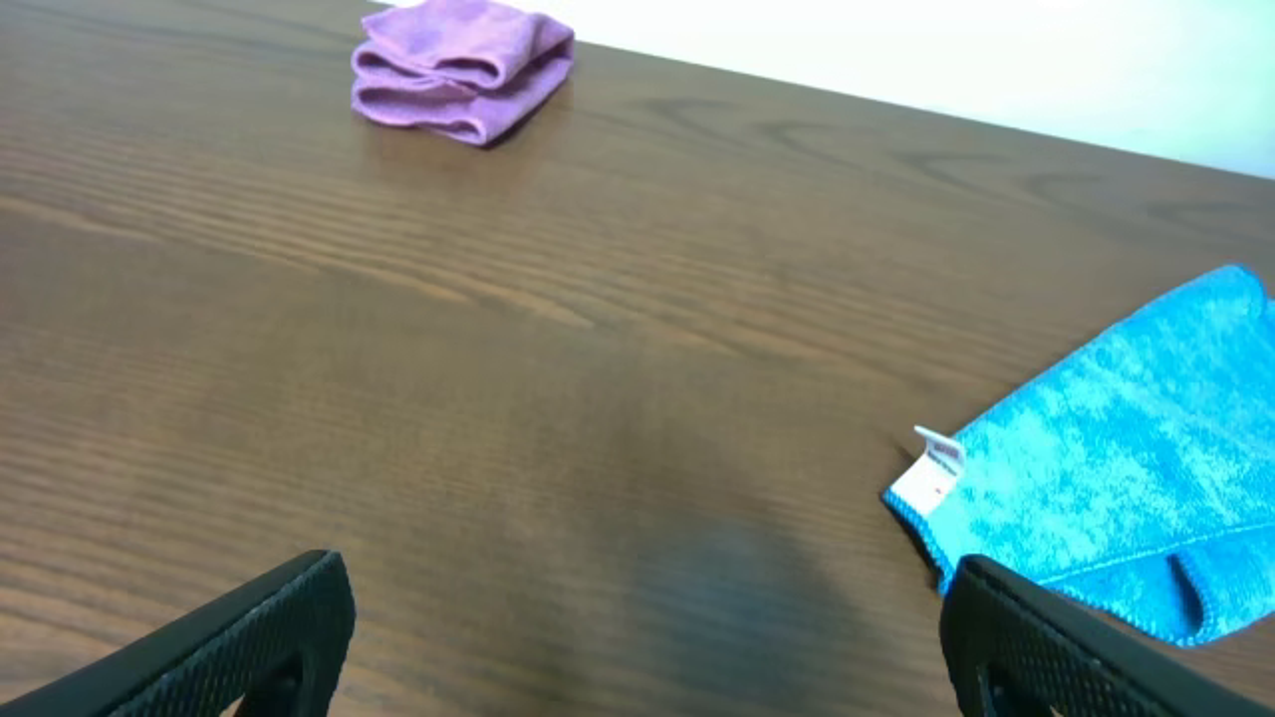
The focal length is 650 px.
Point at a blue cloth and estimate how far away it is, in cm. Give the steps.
Pixel: (1112, 496)
Opposite edges: (1057, 365), (1223, 635)
Span in the image = √((1223 - 1057)² + (635 - 365)²) = 317 px
True span ≈ 13.5 cm
Depth = focal length · true span / span in the image = 650 · 13.5 / 317 = 27.7 cm
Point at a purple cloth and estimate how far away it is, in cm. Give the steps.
Pixel: (463, 60)
Opposite edges: (361, 45), (555, 89)
Span in the image = √((555 - 361)² + (89 - 45)²) = 199 px
True span ≈ 13.1 cm
Depth = focal length · true span / span in the image = 650 · 13.1 / 199 = 42.8 cm
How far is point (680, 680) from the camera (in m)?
0.214
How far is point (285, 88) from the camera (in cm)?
43.9
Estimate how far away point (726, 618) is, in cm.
23.1
